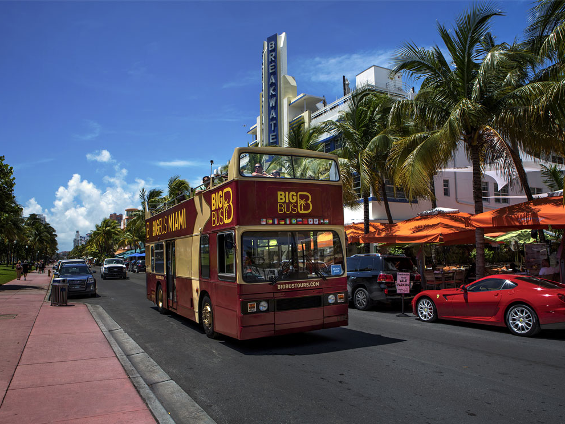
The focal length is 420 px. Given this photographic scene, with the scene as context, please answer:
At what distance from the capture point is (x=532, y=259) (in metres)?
14.4

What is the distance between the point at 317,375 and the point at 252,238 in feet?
9.01

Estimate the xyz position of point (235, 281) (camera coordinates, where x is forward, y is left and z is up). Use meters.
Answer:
(7.88, 0.87, -1.28)

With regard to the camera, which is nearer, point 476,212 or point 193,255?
point 193,255

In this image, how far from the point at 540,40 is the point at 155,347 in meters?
13.4

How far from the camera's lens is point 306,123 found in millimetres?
33184

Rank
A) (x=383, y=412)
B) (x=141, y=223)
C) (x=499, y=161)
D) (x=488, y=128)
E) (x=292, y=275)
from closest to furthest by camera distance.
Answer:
1. (x=383, y=412)
2. (x=292, y=275)
3. (x=488, y=128)
4. (x=499, y=161)
5. (x=141, y=223)

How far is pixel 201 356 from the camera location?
787cm

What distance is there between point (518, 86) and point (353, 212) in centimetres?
1442

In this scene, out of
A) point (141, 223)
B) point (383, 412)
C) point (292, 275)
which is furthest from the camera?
point (141, 223)

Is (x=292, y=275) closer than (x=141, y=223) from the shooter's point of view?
Yes

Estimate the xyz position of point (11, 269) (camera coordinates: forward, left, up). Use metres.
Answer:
(60.51, 38.65, -8.13)

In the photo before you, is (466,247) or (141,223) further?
(141,223)

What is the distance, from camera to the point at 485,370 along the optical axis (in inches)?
259

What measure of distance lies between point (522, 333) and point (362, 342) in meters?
3.59

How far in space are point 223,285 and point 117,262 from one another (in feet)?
112

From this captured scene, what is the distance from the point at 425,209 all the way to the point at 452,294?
61.6 feet

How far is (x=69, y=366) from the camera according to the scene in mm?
7113

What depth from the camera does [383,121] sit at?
781 inches

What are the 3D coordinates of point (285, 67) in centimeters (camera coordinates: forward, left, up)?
(3419, -23, 1169)

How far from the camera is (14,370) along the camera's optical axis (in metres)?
6.81

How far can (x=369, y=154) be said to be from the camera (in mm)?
18758

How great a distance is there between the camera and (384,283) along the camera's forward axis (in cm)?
1356
